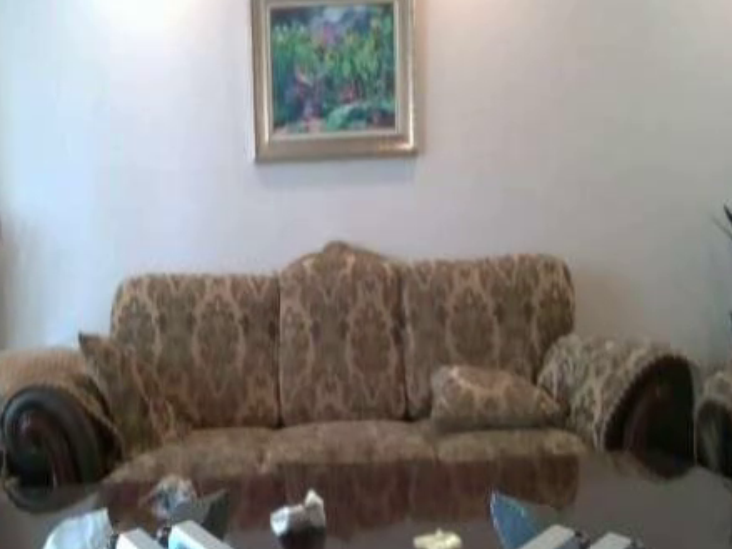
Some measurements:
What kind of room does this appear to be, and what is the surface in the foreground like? It looks like a living room, with a dark, shiny tabletop in the foreground.
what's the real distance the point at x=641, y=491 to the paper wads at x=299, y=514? Roughly 2.3 ft.
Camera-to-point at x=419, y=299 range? Roughly 7.8 ft.
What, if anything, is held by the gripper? Nothing that can be seen
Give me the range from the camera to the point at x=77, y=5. Roughly 8.6 ft.
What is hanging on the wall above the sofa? A framed painting
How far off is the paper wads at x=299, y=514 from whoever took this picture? Roughly 3.0 ft.
